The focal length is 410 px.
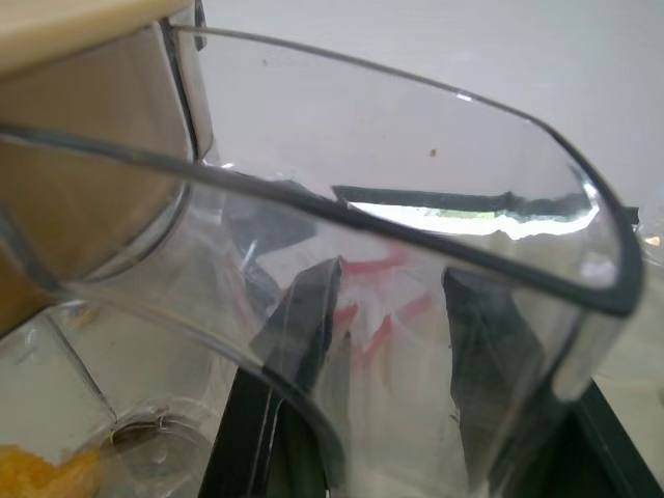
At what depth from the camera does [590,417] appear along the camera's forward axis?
65 millimetres

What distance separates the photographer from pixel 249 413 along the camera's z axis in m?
0.062

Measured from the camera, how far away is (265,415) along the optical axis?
62 millimetres

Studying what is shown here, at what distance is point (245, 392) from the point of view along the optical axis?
0.065 meters

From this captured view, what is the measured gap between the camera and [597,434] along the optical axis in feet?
0.210
